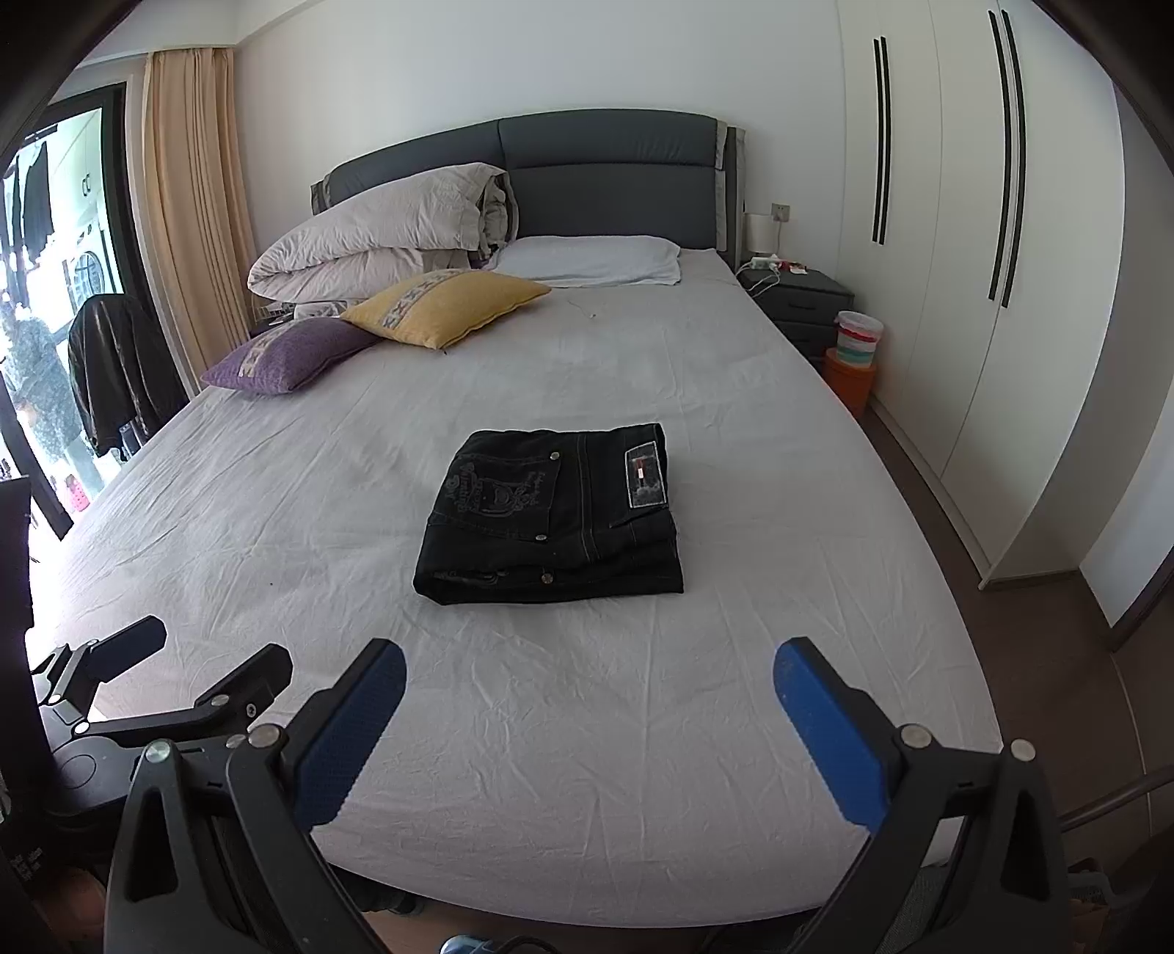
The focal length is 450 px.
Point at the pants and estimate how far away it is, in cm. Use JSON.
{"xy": [551, 529], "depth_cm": 42.4}
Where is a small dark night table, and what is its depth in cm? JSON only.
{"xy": [800, 290], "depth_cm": 148.5}
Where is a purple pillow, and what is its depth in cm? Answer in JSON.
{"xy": [290, 357], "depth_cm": 79.6}
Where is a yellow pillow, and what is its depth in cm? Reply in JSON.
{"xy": [445, 305], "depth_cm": 89.7}
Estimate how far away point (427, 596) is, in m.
0.392
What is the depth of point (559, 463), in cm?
49.7
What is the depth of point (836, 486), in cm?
48.6
